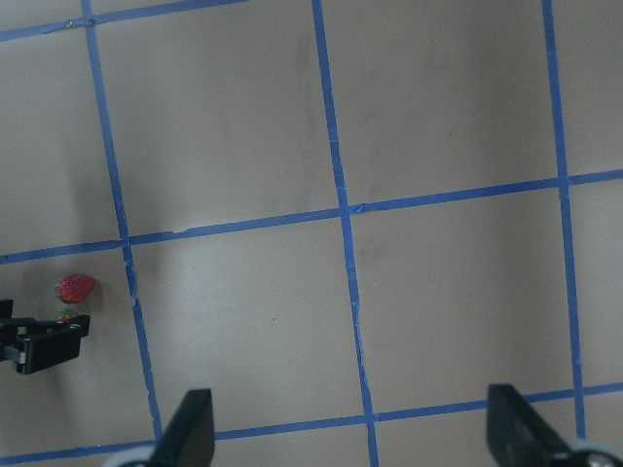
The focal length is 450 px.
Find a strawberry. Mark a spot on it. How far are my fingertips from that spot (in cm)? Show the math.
Where the fingertips would meet: pixel (347, 397), depth ≈ 16.0 cm
Strawberry: pixel (74, 287), depth ≈ 47.7 cm
Forward = object depth − fingertip depth = 47.7 − 16.0 = 31.7 cm
Right of the fingertips ≈ -26.5 cm
Down from the fingertips ≈ -0.2 cm
Total distance = √(forward² + right² + down²) = √(31.7² + (-26.5)² + (-0.2)²) = 41.3 cm
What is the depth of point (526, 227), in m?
0.490
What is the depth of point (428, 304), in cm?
50.1
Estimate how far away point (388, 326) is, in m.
0.504
